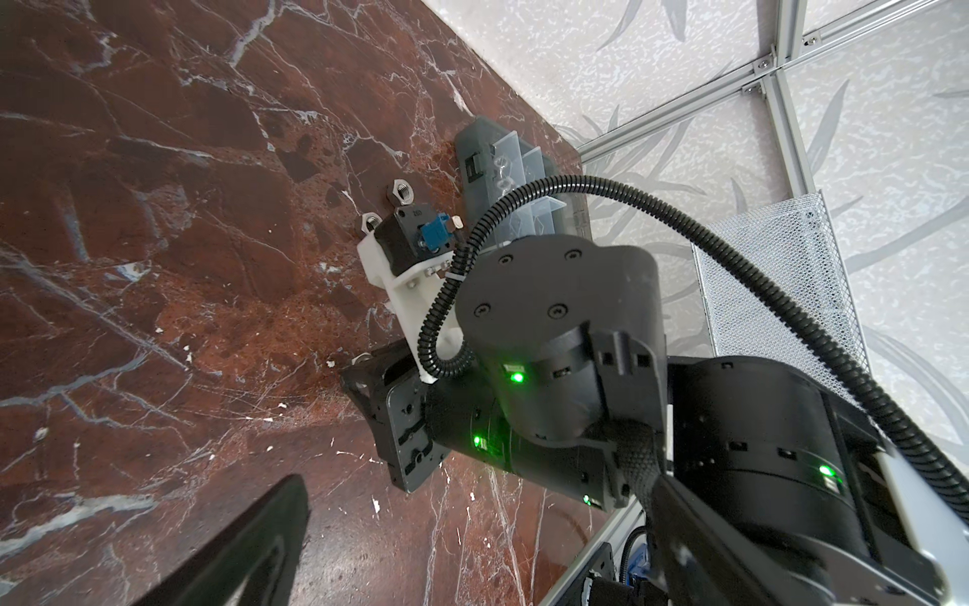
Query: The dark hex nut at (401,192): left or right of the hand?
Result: left
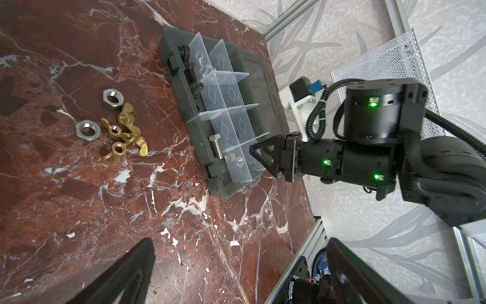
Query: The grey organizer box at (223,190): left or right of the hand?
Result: left
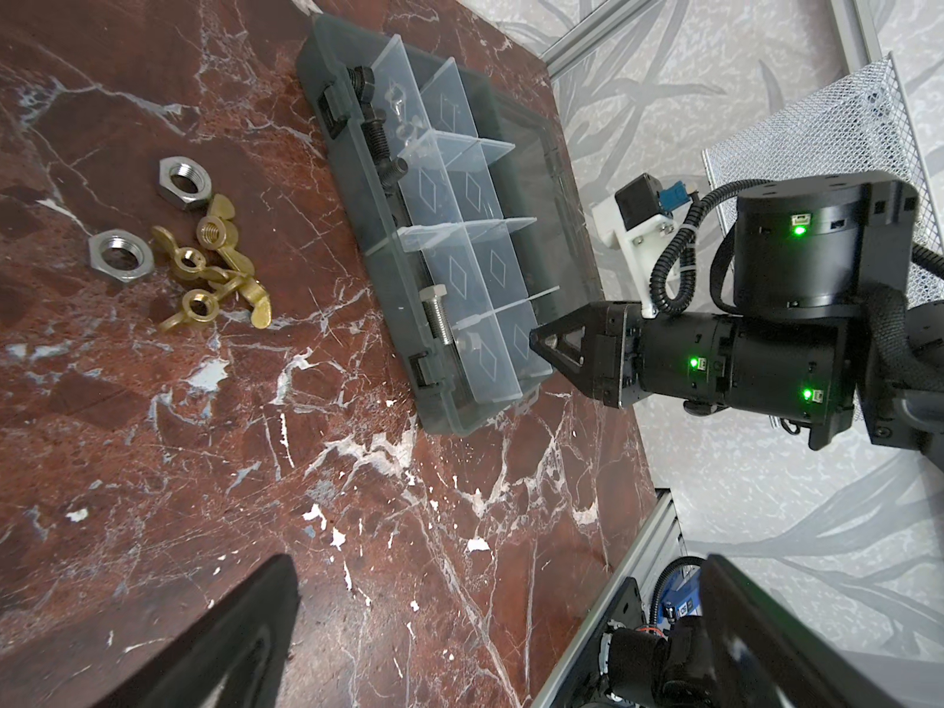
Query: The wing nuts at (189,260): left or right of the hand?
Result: left
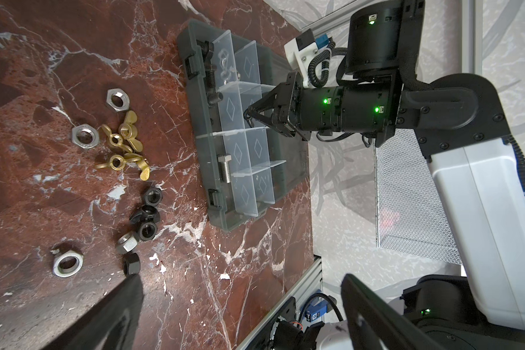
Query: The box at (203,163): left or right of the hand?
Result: left
